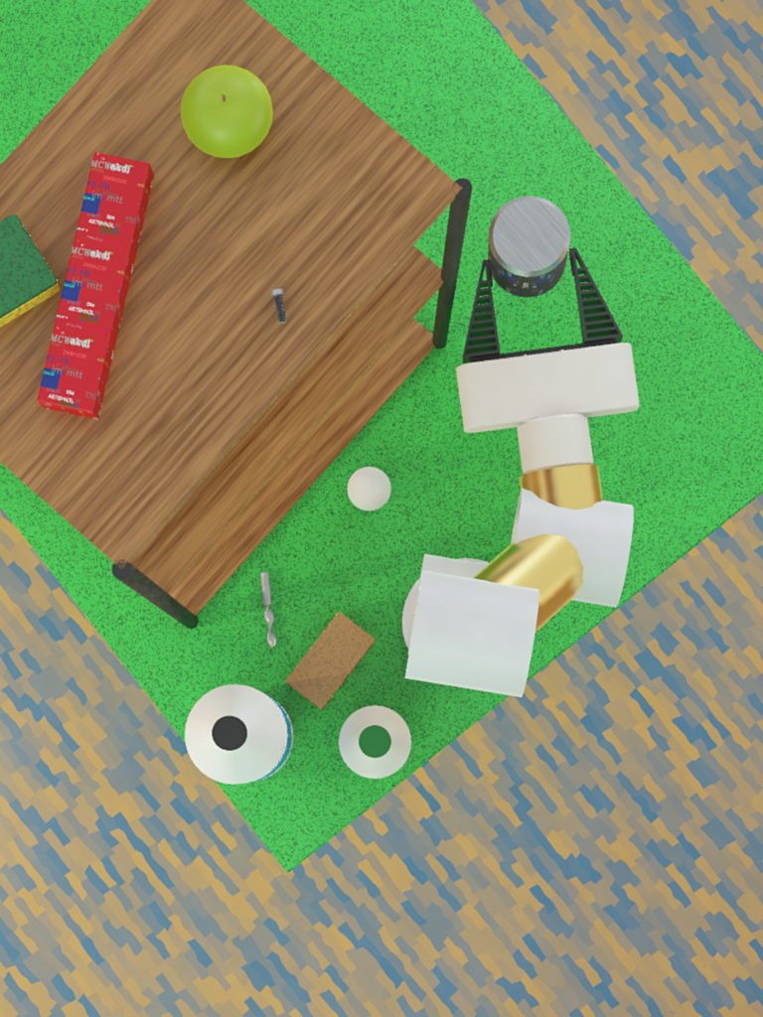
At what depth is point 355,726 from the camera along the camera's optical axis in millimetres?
2175

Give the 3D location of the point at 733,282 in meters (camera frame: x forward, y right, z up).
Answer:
(3.159, 0.474, 0.304)

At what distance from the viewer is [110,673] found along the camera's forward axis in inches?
122.09

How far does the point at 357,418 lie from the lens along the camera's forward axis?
91.96 inches

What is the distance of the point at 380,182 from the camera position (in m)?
1.721

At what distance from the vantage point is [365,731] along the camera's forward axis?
2.139 meters

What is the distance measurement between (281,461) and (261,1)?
608mm

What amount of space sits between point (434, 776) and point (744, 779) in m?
0.408

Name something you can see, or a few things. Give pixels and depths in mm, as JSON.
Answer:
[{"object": "box", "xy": [95, 286], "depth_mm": 1675}]

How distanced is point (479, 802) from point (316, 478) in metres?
0.884

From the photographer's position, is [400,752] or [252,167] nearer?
[252,167]

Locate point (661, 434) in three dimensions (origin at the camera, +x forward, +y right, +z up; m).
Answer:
(2.344, 0.279, 0.074)

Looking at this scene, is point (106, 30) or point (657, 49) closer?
point (106, 30)

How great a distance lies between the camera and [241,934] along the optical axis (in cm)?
306.5

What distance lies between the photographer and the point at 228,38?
5.684 ft

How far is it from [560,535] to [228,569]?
1.266 ft

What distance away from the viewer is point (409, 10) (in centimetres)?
239.0

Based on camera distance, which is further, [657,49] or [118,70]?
[657,49]
